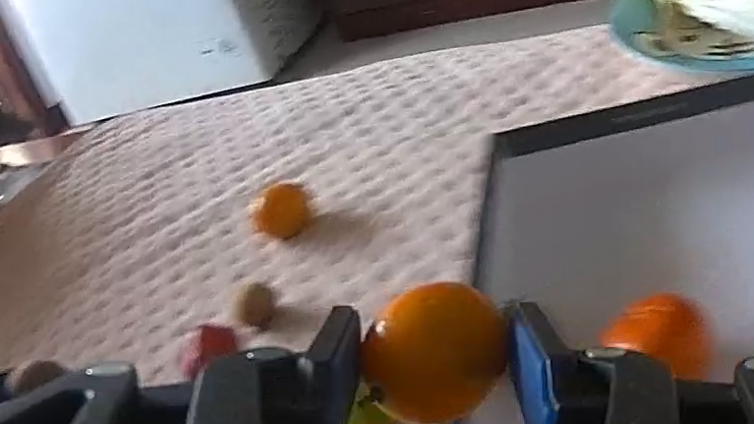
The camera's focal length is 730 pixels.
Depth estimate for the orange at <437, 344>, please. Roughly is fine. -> 0.13m.
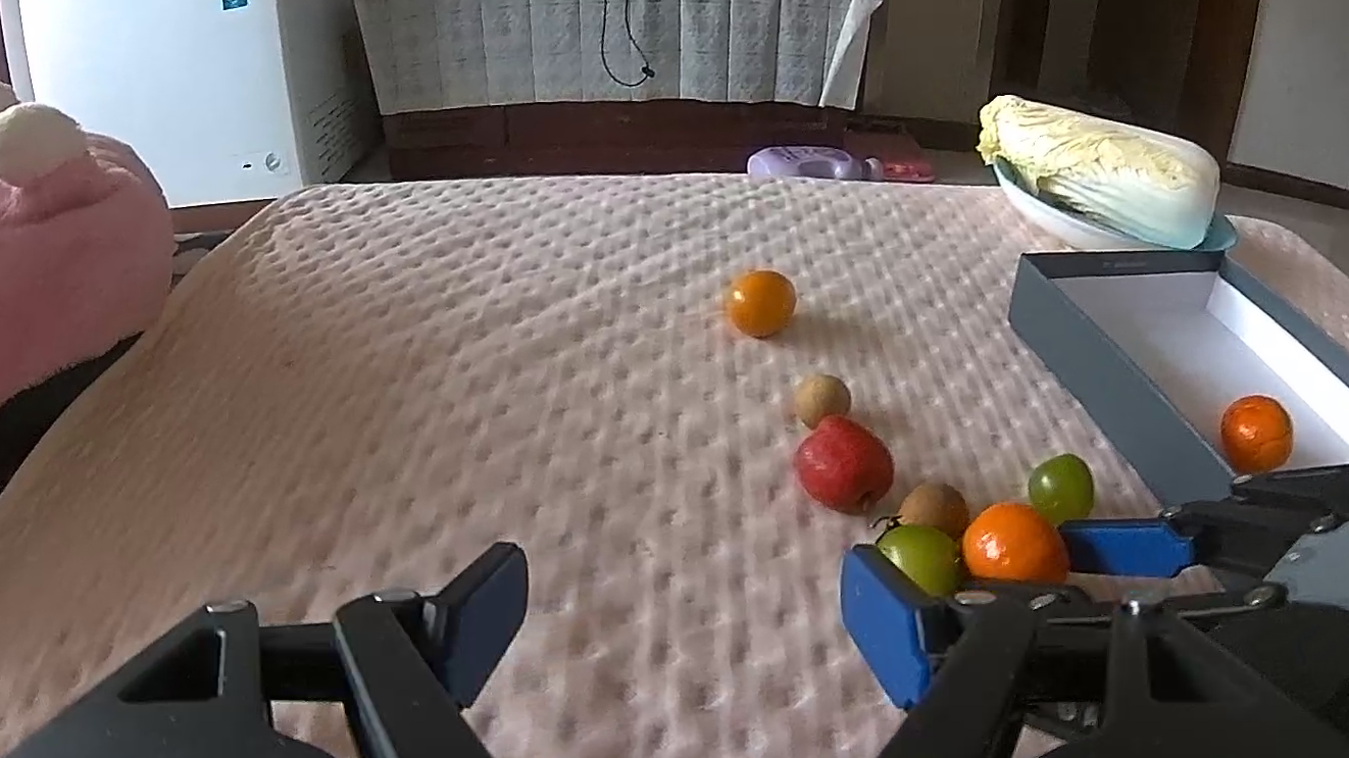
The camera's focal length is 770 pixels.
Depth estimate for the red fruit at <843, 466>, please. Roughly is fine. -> 0.27m.
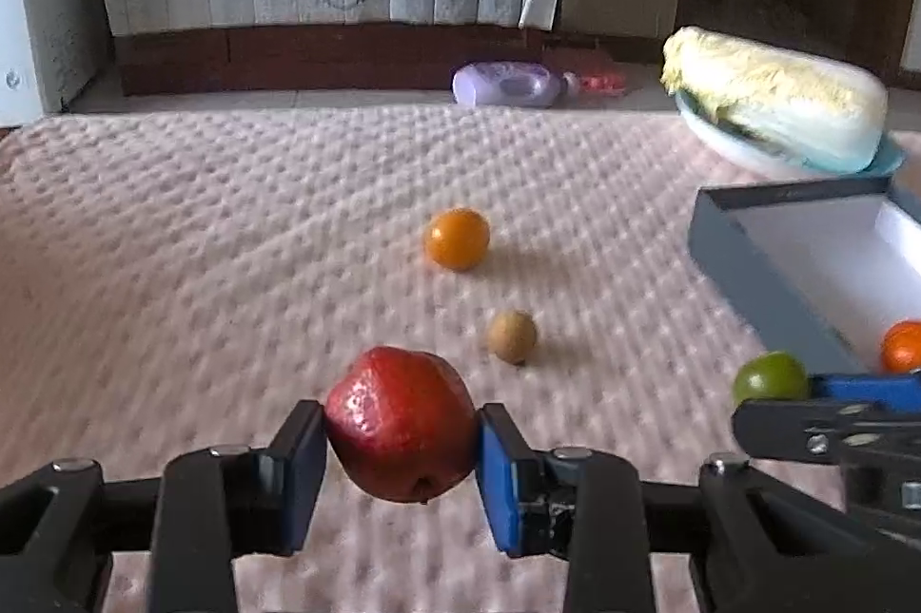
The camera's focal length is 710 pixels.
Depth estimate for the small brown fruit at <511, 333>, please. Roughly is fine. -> 0.32m.
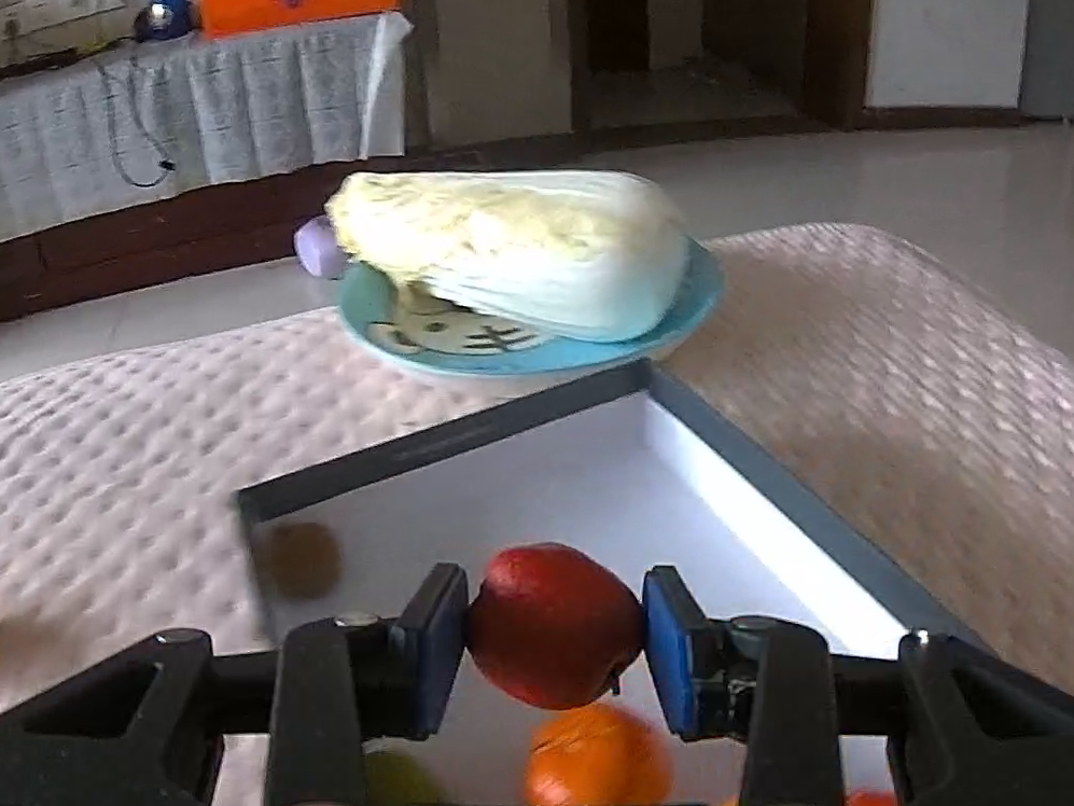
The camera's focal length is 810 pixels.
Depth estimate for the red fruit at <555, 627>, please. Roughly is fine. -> 0.14m.
